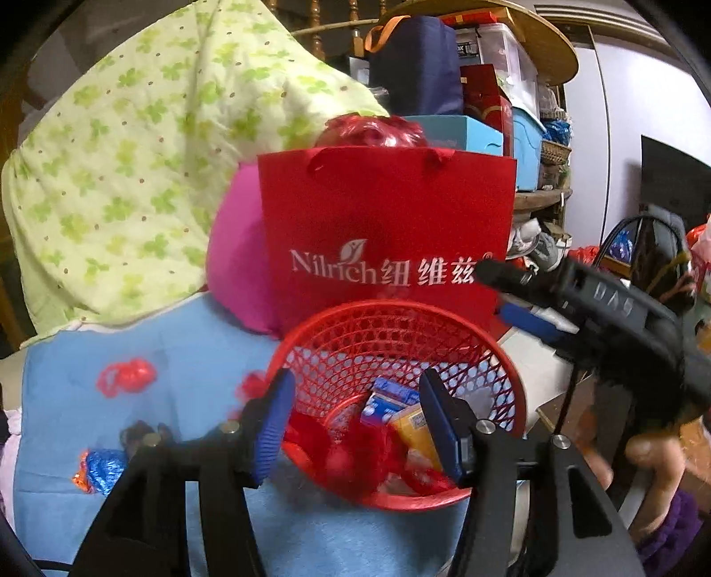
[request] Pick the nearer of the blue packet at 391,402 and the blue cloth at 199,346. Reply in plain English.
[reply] From the camera's viewpoint, the closer of the blue packet at 391,402 and the blue cloth at 199,346 is the blue packet.
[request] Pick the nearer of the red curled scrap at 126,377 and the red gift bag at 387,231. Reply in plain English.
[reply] From the camera's viewpoint, the closer of the red curled scrap at 126,377 and the red gift bag at 387,231 is the red gift bag.
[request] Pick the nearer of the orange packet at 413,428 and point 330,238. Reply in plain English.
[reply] From the camera's viewpoint, the closer of the orange packet at 413,428 and point 330,238 is the orange packet at 413,428.
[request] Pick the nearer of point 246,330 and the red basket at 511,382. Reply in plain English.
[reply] From the camera's viewpoint, the closer of point 246,330 and the red basket at 511,382 is the red basket at 511,382.
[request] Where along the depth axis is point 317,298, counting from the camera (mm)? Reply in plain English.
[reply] Measured from the camera, point 317,298 is 401 mm away.
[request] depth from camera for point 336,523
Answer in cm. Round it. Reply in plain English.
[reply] Point 336,523 has a depth from the camera of 22 cm.
